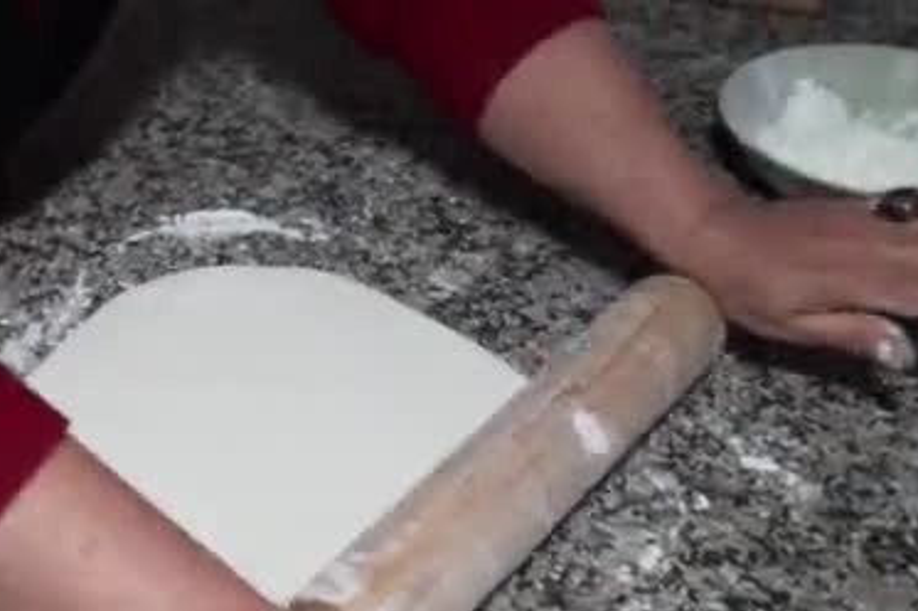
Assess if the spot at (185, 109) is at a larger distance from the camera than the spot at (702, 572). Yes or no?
Yes

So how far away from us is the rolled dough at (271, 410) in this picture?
4.3 ft

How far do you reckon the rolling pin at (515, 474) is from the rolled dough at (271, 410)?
0.6 ft

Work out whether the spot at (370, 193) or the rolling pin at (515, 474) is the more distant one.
The spot at (370, 193)

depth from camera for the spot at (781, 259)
4.3 ft

